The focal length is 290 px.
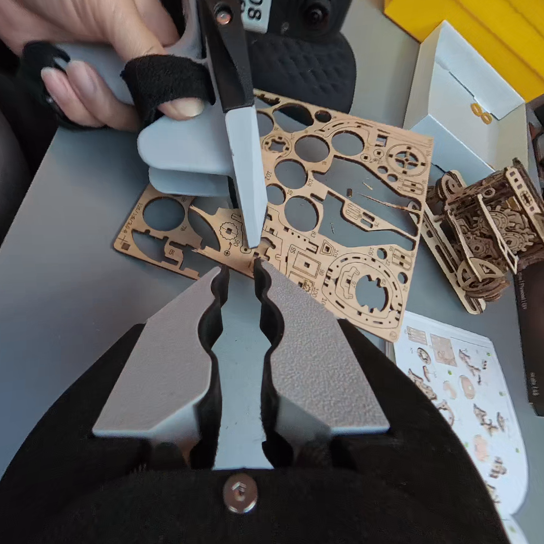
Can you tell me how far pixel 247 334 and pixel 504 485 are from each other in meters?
0.248

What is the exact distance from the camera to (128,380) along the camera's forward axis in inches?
2.77

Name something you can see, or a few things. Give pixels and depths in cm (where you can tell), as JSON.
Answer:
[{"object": "partly built wooden model", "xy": [498, 229], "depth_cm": 27.6}, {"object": "grey table", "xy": [30, 319], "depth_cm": 13.9}, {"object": "instruction booklet", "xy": [461, 413], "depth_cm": 24.7}, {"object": "laser-cut plywood parts sheet", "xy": [341, 229]}]

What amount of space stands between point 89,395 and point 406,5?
1.739 feet

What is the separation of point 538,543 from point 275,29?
1.528 feet

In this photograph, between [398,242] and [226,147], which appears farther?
[398,242]

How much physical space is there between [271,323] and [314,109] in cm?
17.6

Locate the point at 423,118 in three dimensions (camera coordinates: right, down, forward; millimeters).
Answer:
(152, -156, 328)

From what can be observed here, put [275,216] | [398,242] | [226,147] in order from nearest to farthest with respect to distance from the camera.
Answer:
1. [226,147]
2. [275,216]
3. [398,242]

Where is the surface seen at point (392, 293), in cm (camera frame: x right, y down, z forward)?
(6.7, 1.3, 17.3)

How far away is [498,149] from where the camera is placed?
1.483 ft

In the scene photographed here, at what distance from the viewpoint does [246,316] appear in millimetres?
199

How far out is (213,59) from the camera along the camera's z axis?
0.137 m

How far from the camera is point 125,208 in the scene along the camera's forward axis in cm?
18.1

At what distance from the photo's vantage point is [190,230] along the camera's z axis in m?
0.189

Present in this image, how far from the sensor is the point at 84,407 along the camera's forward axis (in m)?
0.063

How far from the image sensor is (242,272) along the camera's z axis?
0.158m

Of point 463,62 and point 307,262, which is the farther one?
point 463,62
